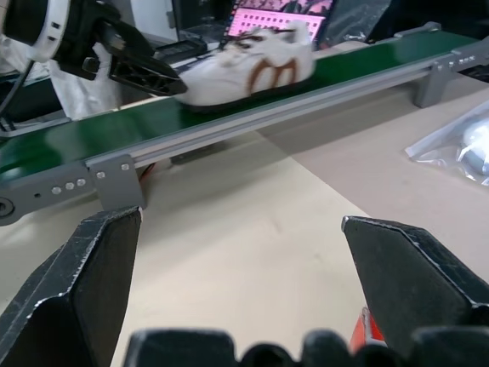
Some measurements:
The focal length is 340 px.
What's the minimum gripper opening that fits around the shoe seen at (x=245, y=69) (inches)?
Maybe 2.3 in.
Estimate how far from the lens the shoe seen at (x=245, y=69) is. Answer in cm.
33.4 cm, roughly.
